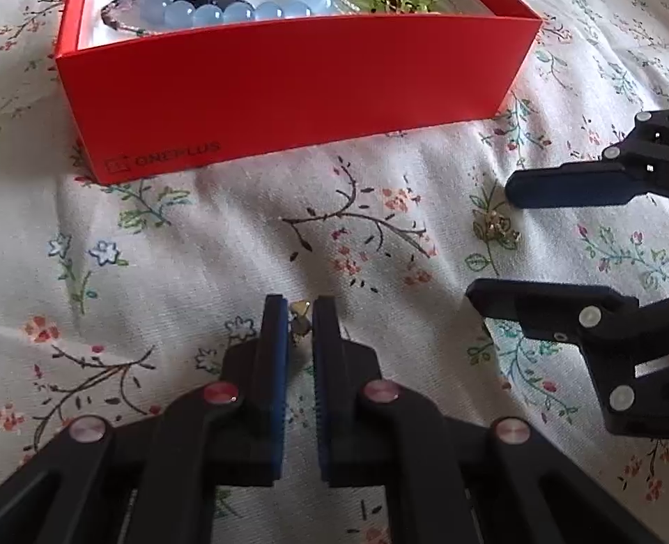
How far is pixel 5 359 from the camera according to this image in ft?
0.33

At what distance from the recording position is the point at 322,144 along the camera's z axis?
15.7cm

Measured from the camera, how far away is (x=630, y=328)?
0.10m

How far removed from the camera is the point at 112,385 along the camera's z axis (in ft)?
0.35

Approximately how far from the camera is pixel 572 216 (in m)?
0.17

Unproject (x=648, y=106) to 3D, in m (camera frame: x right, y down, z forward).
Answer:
(0.219, -0.100, 0.219)

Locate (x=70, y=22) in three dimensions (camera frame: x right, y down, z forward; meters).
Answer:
(-0.080, -0.073, 0.095)

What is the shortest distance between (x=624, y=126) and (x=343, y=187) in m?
0.19

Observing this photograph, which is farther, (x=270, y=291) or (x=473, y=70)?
(x=473, y=70)

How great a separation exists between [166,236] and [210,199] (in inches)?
0.79

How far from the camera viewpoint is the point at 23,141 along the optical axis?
127 mm

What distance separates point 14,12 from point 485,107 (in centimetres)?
25.6

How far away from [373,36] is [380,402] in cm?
10.6

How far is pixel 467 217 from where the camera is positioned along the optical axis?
156 millimetres

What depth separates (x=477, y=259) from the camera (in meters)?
0.15

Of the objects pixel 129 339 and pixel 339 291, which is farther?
pixel 339 291

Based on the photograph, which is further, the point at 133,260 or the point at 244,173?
the point at 244,173

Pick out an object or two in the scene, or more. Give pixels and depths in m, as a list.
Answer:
- small gold earring (299, 319): 0.127 m
